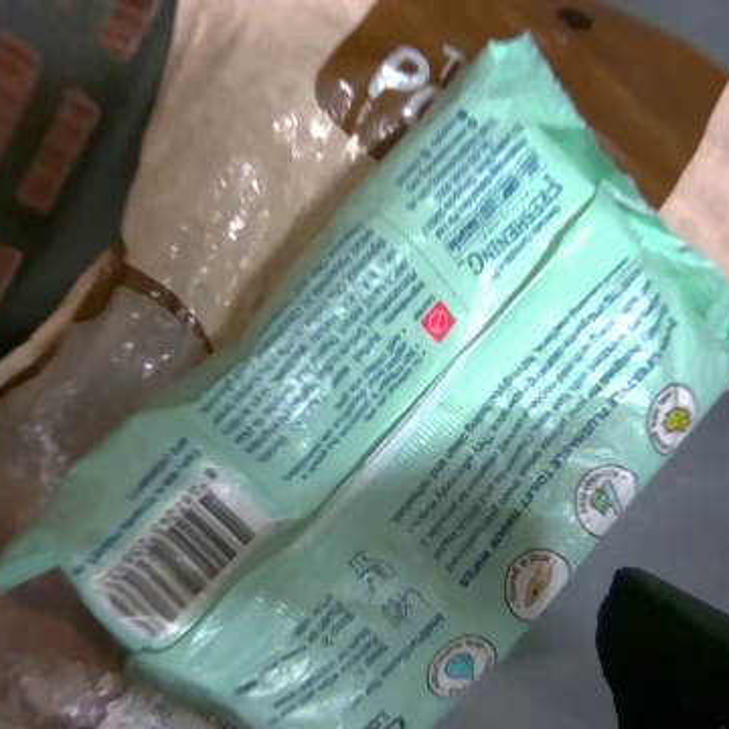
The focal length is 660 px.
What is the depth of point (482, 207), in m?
0.107
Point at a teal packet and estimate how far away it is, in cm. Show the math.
Position in the image: (318, 535)
Opposite edges: (163, 690), (642, 201)
Size in the image = √((642 - 163)² + (690 - 201)²) = 685 px
Physical size ≈ 11.9 cm
Distance = focal length × physical size / size in the image = 660 × 11.9 / 685 = 11.5 cm
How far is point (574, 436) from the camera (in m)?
0.109
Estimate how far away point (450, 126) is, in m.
0.106
